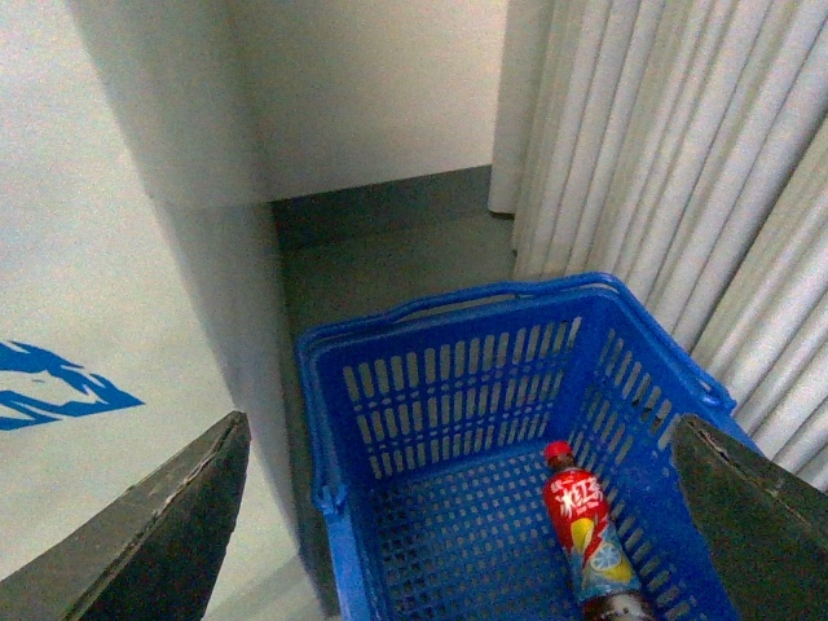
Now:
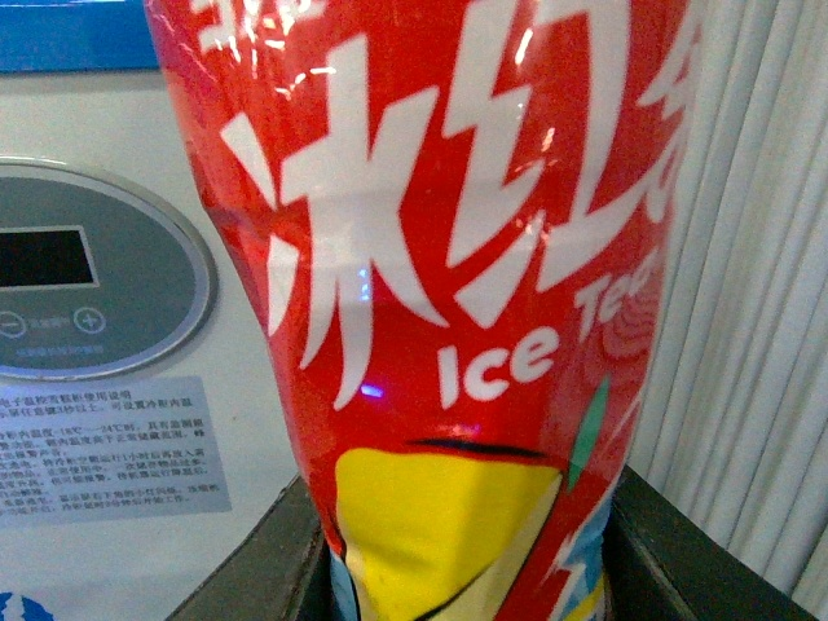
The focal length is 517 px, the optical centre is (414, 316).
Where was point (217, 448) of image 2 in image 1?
out of view
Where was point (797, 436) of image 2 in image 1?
[771, 77]
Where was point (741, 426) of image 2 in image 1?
[702, 90]
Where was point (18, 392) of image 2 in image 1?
out of view
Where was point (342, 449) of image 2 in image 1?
moved
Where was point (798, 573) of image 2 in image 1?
[741, 248]
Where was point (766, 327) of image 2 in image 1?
out of view
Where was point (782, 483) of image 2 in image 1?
[741, 146]
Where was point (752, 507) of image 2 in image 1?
[701, 189]
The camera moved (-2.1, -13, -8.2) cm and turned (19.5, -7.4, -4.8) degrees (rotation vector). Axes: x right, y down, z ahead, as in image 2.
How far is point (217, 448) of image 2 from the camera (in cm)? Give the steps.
Match in image 1: out of view, so can't triangulate
Depth by eye ≈ 23.9 cm
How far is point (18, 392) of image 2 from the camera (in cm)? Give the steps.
Match in image 1: out of view, so can't triangulate
Depth by eye ≈ 20.9 cm
